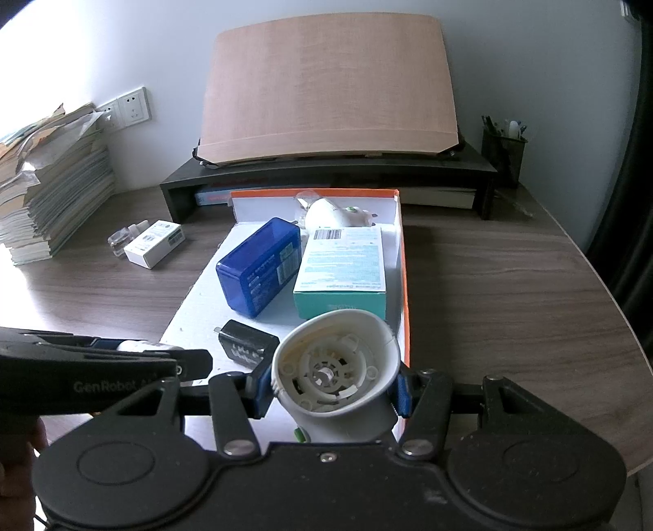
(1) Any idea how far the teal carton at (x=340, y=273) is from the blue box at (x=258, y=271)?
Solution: 2.9 inches
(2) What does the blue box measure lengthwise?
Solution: 3.8 inches
